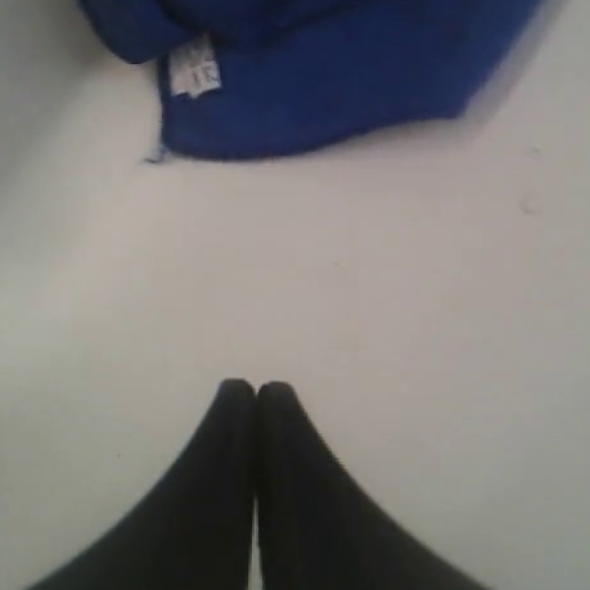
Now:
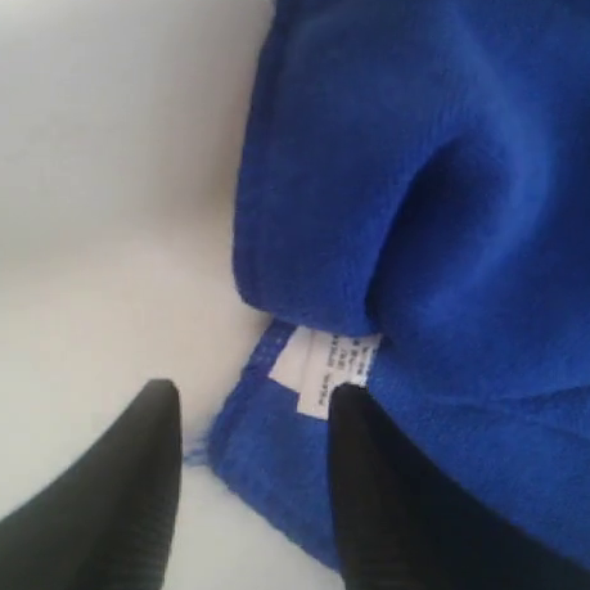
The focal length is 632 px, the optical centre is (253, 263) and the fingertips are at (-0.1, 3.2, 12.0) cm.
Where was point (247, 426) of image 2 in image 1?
[176, 124]
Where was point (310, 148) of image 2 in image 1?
out of view
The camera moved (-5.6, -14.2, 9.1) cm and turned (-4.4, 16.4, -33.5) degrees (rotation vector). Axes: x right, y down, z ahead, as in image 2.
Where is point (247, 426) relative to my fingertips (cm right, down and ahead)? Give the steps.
Same point in image 1: (176, 124)
Lens distortion: small
Corrected for the turn = (176, 124) rotated by (4.4, -16.4, 33.5) degrees = (103, -11)
Parallax in y = -11 - 426 = -437 px
Pixels from centre = -11 - 263 = -274 px
Depth = (focal length * move down - pixels from centre * move ahead) / parallax = (632 * (-14.2) - (-274) * 9.1) / (-437) = (-8974.4 - (-2493.4)) / (-437) = -6481 / (-437) = 14.8 cm
Right of the camera = (x - centre x) * depth / focal length = (247 - 253) * 14.8 / 632 = -0.1 cm
Down from the camera = (y - centre y) * depth / focal length = (426 - 263) * 14.8 / 632 = 3.8 cm
From the fingertips = (right, down, depth) - fingertips = (-0.1, 3.8, 14.8) - (-0.1, 3.2, 12.0) = (0.0, 0.6, 2.8) cm
Between the fingers? no
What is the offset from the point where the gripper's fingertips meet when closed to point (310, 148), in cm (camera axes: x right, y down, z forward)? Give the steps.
Same point in image 1: out of view, so can't triangulate
Depth by eye ≈ 14.1 cm
Right of the camera = (x - centre x) * depth / focal length = (310 - 253) * 14.1 / 632 = 1.3 cm
Down from the camera = (y - centre y) * depth / focal length = (148 - 263) * 14.1 / 632 = -2.6 cm
From the fingertips = (right, down, depth) - fingertips = (1.3, -2.6, 14.1) - (-0.1, 3.2, 12.0) = (1.4, -5.8, 2.1) cm
Between the fingers? no
